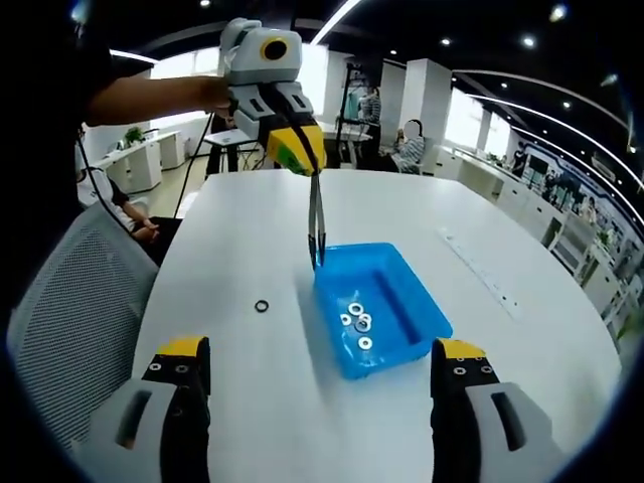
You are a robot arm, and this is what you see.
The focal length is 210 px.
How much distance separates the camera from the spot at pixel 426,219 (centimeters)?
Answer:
51.0 centimeters
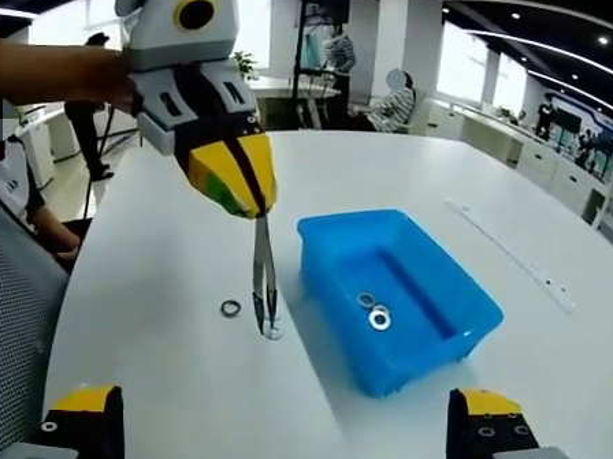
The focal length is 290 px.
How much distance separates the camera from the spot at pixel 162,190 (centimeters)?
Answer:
42.7 centimeters
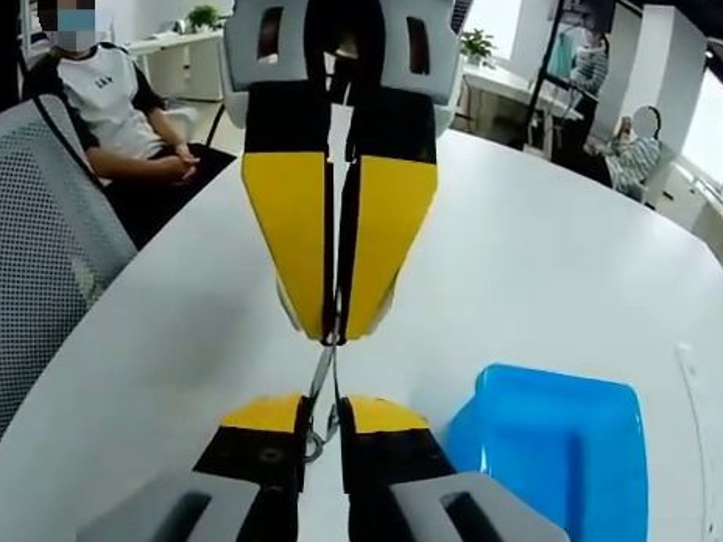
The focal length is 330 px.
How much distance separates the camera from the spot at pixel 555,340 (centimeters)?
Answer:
23.9 centimeters
